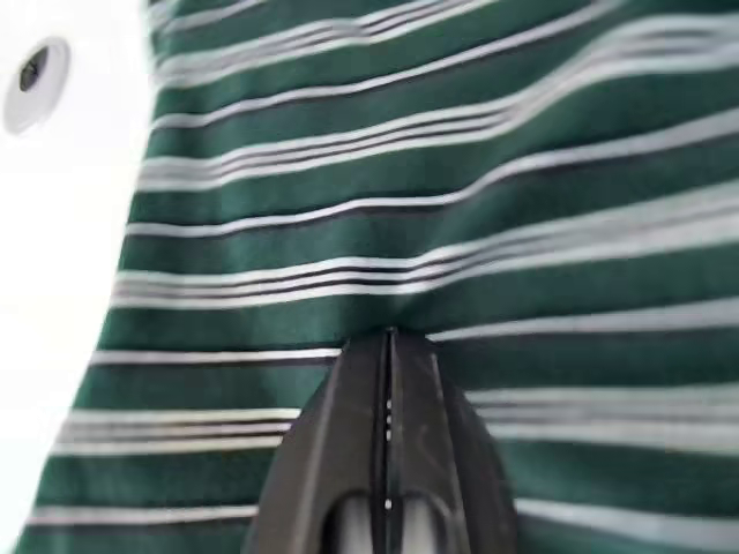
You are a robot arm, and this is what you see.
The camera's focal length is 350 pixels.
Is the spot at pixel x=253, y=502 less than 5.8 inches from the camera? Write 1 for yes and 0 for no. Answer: 1
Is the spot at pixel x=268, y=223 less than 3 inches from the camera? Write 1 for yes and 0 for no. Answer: 0
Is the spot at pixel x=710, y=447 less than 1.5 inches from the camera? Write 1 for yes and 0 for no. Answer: 0
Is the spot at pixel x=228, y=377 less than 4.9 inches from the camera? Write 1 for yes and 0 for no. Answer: 1
